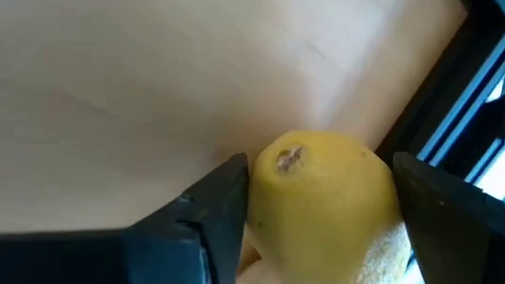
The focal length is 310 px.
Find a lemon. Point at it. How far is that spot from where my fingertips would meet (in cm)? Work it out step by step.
Where the fingertips would meet: at (319, 170), depth ≈ 10.9 cm
Lemon: at (326, 227), depth ≈ 8.3 cm
Forward = object depth − fingertip depth = 8.3 − 10.9 = -2.6 cm
Right of the fingertips ≈ -0.1 cm
Down from the fingertips ≈ 1.1 cm
Straight-line distance = √(forward² + right² + down²) = √((-2.6)² + (-0.1)² + 1.1²) = 2.8 cm
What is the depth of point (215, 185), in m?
0.081
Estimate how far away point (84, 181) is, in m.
0.099
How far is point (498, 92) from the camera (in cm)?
15.3
